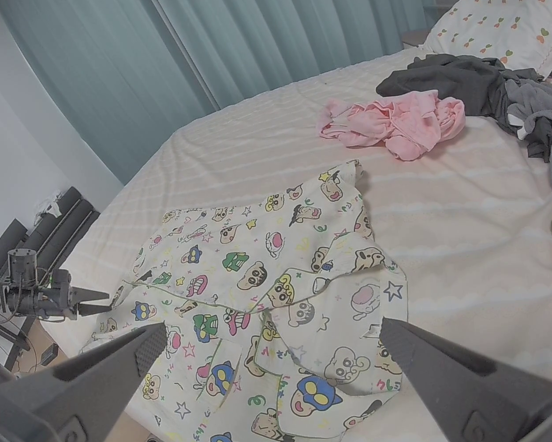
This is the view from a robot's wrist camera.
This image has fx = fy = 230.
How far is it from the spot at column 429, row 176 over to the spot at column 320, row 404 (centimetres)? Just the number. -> 37.8
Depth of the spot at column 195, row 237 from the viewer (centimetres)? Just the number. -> 49.3
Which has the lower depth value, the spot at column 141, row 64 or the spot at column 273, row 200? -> spot at column 273, row 200
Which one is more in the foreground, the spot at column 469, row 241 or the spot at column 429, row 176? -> spot at column 469, row 241
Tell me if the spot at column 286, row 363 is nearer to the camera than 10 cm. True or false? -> false
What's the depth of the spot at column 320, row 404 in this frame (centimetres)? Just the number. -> 18.7
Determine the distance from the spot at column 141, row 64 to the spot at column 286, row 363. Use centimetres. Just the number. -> 193.6
